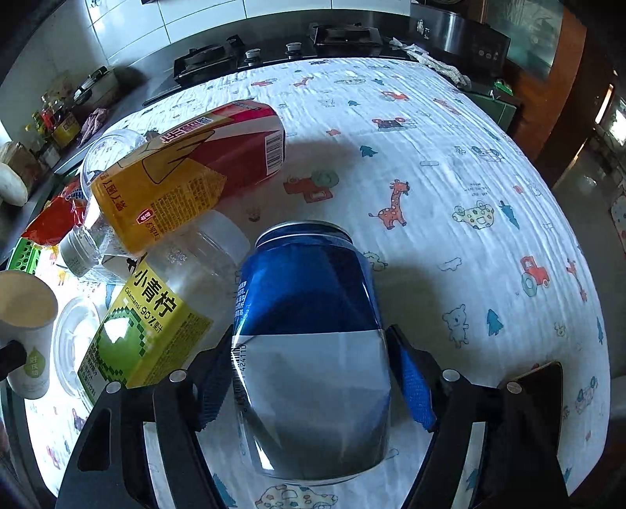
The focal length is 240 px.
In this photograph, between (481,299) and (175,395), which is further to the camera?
(481,299)

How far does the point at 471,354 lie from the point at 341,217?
0.13m

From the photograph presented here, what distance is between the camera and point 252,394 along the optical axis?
0.08 metres

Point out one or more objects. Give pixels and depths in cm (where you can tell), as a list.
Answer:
- clear lid [75,345]
- juice box [144,333]: 10.1 cm

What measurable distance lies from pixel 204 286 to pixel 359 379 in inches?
3.56

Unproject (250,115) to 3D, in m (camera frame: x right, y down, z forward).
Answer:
(-0.043, -0.104, 0.139)

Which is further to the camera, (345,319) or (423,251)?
(423,251)

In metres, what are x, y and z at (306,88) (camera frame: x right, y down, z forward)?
(-0.009, -0.261, 0.282)

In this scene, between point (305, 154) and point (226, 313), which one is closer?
point (226, 313)

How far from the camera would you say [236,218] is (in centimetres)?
18.0

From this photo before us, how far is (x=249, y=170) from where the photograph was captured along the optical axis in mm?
160

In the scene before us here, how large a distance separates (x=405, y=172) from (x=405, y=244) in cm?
7.6

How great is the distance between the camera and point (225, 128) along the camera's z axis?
0.426ft

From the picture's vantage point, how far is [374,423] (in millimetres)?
75

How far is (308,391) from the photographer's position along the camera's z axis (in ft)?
0.26

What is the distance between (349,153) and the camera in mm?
204

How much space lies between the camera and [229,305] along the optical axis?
0.479 feet

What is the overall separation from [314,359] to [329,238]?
5.2cm
